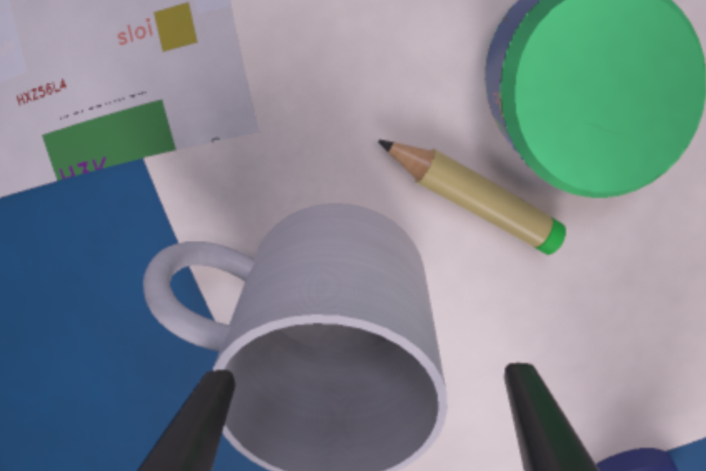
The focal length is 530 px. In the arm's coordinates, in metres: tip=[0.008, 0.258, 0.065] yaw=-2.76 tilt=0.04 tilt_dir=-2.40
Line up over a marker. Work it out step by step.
Marker: at (480, 195)
Where the gripper would land: (367, 201)
Gap right in the image ≈ 0.046 m
Gap up in the image ≈ 0.006 m
Image right, in the arm's axes = (cos(yaw), sin(yaw)) = (cos(-2.76), sin(-2.76)) = (-0.928, -0.372)
Image up, in the arm's axes = (-sin(yaw), cos(yaw)) = (0.372, -0.928)
Move = gap right × image right + gap up × image up = 0.046 × (-0.928, -0.372) + 0.006 × (0.372, -0.928) = (-0.040, -0.023) m
Goal = tip + move = (0.008, 0.258) + (-0.040, -0.023) = (-0.032, 0.235) m
Distance to move = √((-0.040)² + (-0.023)²) = 0.046 m
Lined up already (within 0.02 m)? 0.046 ≥ 0.02, so no
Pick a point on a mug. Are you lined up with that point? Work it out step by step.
Mug: at (320, 371)
Where the gripper would land: (367, 201)
Gap right in the image ≈ -0.027 m
Gap up in the image ≈ -0.076 m
Image right, in the arm's axes = (cos(yaw), sin(yaw)) = (cos(-2.76), sin(-2.76)) = (-0.928, -0.372)
Image up, in the arm's axes = (-sin(yaw), cos(yaw)) = (0.372, -0.928)
Move = gap right × image right + gap up × image up = -0.027 × (-0.928, -0.372) + (-0.076) × (0.372, -0.928) = (-0.003, 0.081) m
Goal = tip + move = (0.008, 0.258) + (-0.003, 0.081) = (0.005, 0.339) m
Distance to move = √((-0.003)² + 0.081²) = 0.081 m
Lined up (within 0.02 m)? 0.081 ≥ 0.02, so no
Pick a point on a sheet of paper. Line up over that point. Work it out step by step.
Sheet of paper: at (44, 17)
Where the gripper would land: (367, 201)
Gap right in the image ≈ -0.134 m
Gap up in the image ≈ 0.098 m
Image right, in the arm's axes = (cos(yaw), sin(yaw)) = (cos(-2.76), sin(-2.76)) = (-0.928, -0.372)
Image up, in the arm's axes = (-sin(yaw), cos(yaw)) = (0.372, -0.928)
Move = gap right × image right + gap up × image up = -0.134 × (-0.928, -0.372) + 0.098 × (0.372, -0.928) = (0.161, -0.041) m
Goal = tip + move = (0.008, 0.258) + (0.161, -0.041) = (0.169, 0.217) m
Distance to move = √(0.161² + (-0.041)²) = 0.166 m
Lined up already (within 0.02 m)? 0.166 ≥ 0.02, so no
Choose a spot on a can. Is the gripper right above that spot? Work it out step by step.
Can: at (596, 82)
Where the gripper would land: (367, 201)
Gap right in the image ≈ 0.083 m
Gap up in the image ≈ 0.056 m
Image right, in the arm's axes = (cos(yaw), sin(yaw)) = (cos(-2.76), sin(-2.76)) = (-0.928, -0.372)
Image up, in the arm's axes = (-sin(yaw), cos(yaw)) = (0.372, -0.928)
Move = gap right × image right + gap up × image up = 0.083 × (-0.928, -0.372) + 0.056 × (0.372, -0.928) = (-0.056, -0.083) m
Goal = tip + move = (0.008, 0.258) + (-0.056, -0.083) = (-0.048, 0.175) m
Distance to move = √((-0.056)² + (-0.083)²) = 0.100 m
Lined up (within 0.02 m)? 0.100 ≥ 0.02, so no
